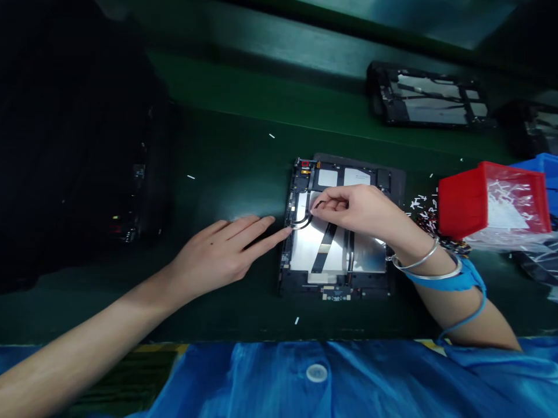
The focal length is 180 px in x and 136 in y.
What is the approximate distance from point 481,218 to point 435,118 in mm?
246

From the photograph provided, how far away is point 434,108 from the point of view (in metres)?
0.30

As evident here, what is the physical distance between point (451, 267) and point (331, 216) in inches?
5.08

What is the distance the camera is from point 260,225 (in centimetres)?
20.2

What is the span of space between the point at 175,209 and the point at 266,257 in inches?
5.47

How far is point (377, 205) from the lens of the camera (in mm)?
168

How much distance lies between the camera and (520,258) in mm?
270

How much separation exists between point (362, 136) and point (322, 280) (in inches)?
11.42

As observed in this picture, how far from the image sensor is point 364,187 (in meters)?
0.18

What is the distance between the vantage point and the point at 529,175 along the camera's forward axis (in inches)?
8.83

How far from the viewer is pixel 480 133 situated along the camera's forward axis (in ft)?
1.01

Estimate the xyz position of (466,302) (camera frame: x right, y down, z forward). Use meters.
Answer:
(0.197, 0.130, 0.172)

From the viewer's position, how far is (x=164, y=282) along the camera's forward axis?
0.601 feet

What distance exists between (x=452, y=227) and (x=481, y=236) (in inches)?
1.32

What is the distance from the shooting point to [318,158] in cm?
25.6

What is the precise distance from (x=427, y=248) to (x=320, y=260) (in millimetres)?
118

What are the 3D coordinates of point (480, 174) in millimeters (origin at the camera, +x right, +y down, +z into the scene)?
(265, -61, 213)

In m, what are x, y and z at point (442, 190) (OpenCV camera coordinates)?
(0.266, -0.039, 0.269)
